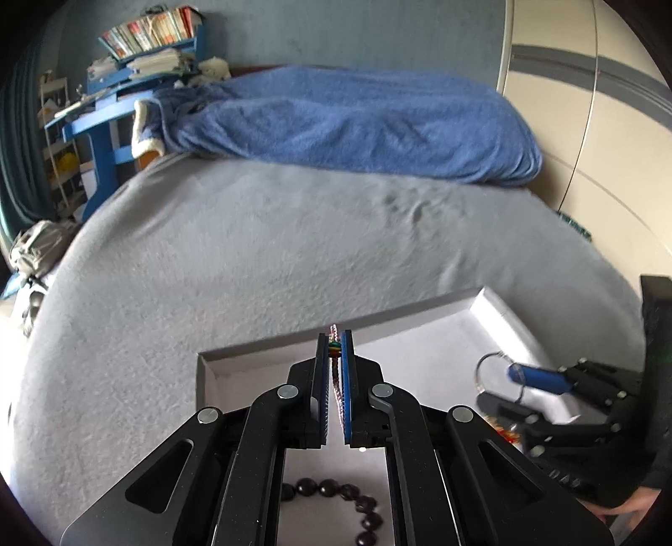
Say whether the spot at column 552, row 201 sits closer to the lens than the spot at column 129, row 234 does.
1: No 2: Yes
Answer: 1
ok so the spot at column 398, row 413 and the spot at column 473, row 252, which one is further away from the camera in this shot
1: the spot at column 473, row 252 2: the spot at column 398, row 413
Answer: 1
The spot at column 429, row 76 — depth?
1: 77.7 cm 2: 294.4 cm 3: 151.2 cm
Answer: 1
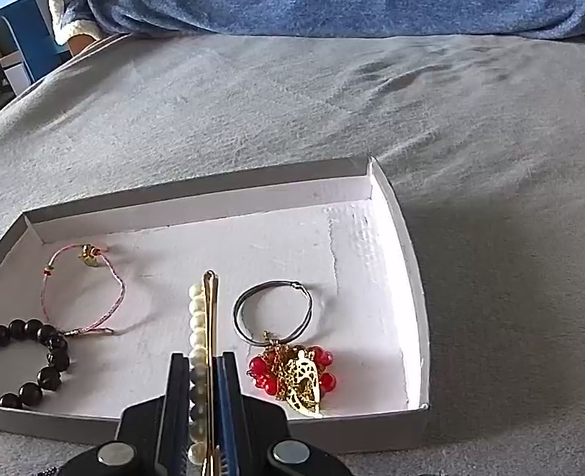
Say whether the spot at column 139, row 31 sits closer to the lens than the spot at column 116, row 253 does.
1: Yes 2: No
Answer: 2
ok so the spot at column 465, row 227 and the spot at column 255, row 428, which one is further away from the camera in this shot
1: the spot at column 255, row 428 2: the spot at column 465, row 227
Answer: 2
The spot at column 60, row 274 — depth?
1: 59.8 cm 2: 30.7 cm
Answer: 2
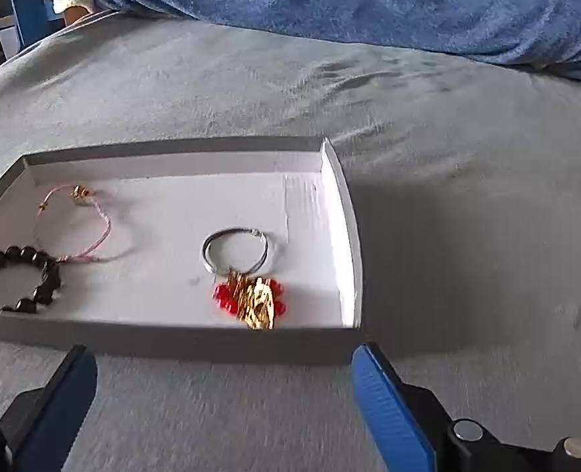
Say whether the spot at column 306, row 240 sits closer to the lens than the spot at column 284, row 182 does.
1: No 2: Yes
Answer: 2
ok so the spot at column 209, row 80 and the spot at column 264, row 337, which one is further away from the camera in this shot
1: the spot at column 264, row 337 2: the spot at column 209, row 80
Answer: 2
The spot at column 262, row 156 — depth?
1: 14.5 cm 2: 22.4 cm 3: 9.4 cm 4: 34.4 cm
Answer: 4
